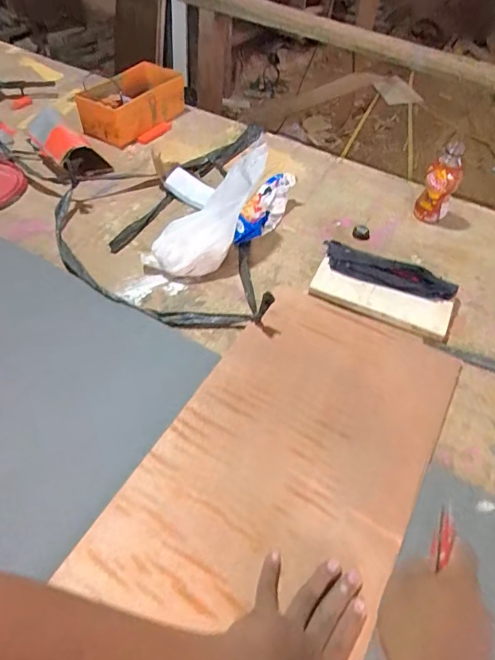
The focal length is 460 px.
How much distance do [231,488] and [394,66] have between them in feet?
5.510

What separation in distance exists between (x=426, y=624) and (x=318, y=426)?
0.854ft

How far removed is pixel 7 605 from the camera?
24.0 cm

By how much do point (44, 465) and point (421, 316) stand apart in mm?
553

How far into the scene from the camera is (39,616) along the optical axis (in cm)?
24.6

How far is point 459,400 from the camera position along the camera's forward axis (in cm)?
61.1

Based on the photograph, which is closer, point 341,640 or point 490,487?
point 341,640

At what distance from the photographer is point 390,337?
671 mm

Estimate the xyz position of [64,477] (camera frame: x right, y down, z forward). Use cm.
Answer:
(-21.0, 16.9, 52.7)

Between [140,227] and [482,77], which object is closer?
[140,227]

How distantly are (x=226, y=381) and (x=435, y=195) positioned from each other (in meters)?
0.549

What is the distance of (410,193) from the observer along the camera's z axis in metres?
0.957

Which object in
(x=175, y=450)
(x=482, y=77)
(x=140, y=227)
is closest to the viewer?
(x=175, y=450)

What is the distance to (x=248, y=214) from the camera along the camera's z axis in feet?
2.599

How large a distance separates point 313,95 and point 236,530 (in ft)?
6.596

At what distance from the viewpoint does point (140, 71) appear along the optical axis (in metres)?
1.061

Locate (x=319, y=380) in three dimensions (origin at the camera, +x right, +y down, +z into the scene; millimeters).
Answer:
(97, 68, 613)

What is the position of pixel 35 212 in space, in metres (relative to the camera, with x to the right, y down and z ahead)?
(-0.393, -0.218, 0.851)

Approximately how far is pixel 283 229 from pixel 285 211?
0.054 m

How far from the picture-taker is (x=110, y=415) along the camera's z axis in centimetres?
58.0

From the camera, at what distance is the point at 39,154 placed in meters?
0.947

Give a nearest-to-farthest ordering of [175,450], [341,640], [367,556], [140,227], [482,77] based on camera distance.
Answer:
[341,640] < [367,556] < [175,450] < [140,227] < [482,77]
